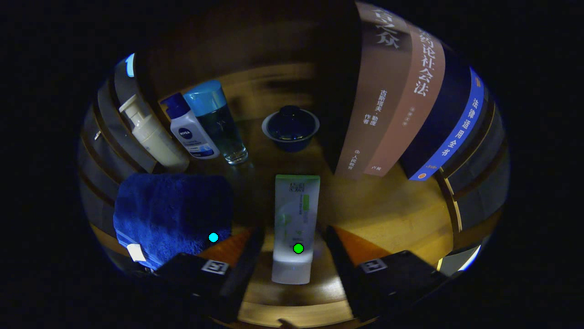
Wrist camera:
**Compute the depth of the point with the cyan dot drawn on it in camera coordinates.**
Approx. 12.2 cm.

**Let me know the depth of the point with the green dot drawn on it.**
Approx. 13.0 cm.

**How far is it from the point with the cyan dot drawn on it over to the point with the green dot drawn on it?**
Approx. 8.8 cm.

